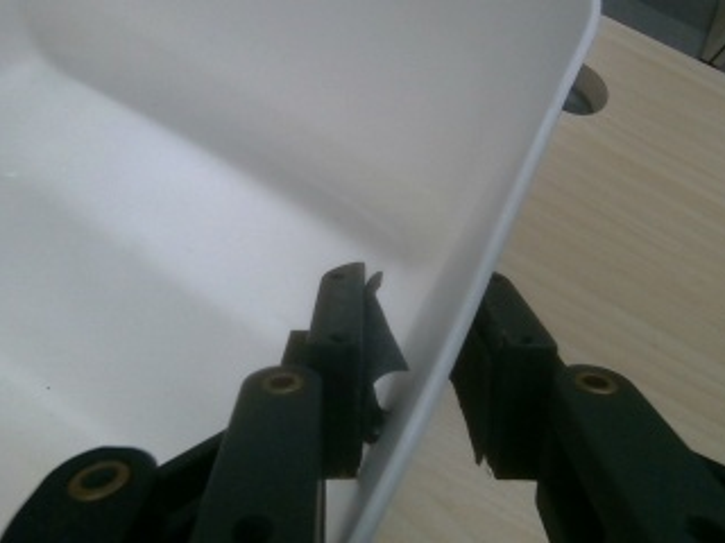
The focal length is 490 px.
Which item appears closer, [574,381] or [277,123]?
[574,381]

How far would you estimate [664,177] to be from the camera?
289 millimetres

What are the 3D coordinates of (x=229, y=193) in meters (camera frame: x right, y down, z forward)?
(-0.065, -0.039, 0.243)

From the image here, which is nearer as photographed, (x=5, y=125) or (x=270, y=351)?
(x=270, y=351)

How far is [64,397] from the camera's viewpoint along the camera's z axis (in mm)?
196

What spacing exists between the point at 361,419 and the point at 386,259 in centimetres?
16.2

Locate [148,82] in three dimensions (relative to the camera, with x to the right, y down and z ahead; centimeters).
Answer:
(-11.1, -9.8, 25.4)

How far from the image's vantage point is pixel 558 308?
0.796 ft

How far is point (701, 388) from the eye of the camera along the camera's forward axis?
0.765 feet

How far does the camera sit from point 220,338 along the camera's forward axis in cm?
21.3

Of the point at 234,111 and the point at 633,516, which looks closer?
the point at 633,516

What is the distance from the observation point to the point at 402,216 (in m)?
0.236

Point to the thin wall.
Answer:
[476, 281]

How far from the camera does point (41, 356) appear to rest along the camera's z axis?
0.202 m

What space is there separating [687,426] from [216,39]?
0.925 ft

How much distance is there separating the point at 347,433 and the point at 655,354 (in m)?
0.219

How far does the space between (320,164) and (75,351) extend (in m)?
0.136

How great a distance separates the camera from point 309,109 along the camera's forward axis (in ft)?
0.752
